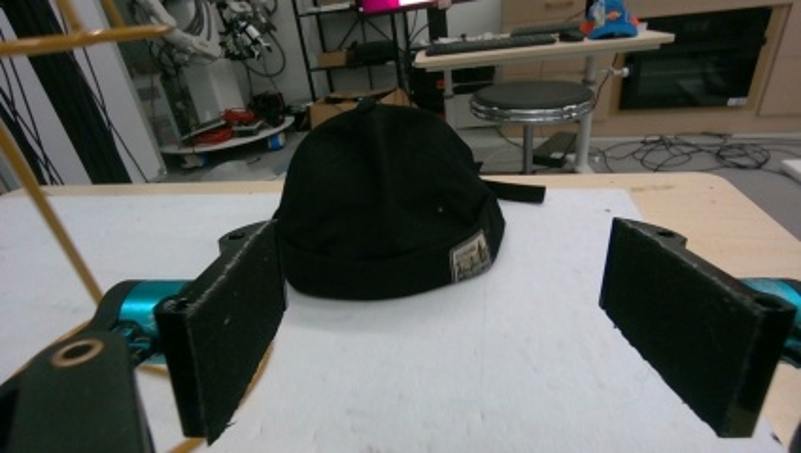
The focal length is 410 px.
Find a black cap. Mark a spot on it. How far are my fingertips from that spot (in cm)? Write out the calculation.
Where the fingertips would meet: at (433, 249), depth: about 11.2 cm
Black cap: at (390, 225), depth: about 27.4 cm
Forward = object depth - fingertip depth = 27.4 - 11.2 = 16.2 cm
Right of the fingertips: about -1.6 cm
Down from the fingertips: about -0.7 cm
Total distance = sqrt(forward^2 + right^2 + down^2) = sqrt(16.2^2 + (-1.6)^2 + (-0.7)^2) = 16.3 cm
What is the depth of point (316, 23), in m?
3.203
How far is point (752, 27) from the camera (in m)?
1.988
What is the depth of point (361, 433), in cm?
19.2
